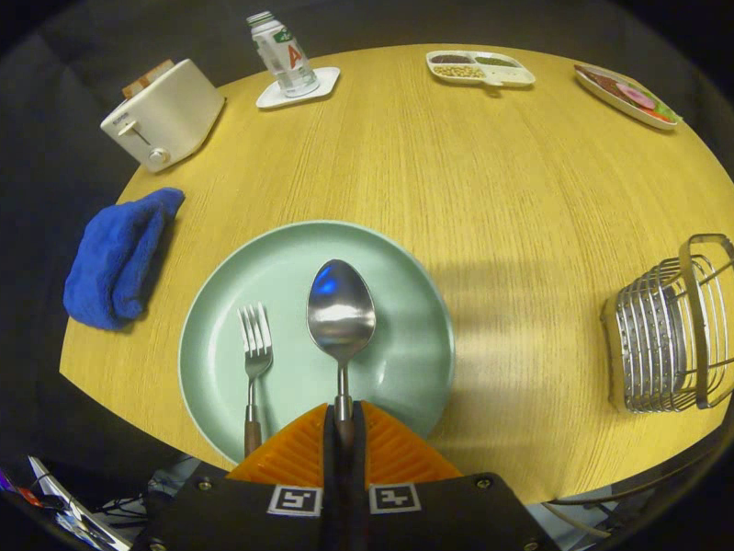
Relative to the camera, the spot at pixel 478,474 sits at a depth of 64 mm.
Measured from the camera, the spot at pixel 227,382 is 192 mm away.
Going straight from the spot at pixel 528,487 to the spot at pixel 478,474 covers 144 mm.
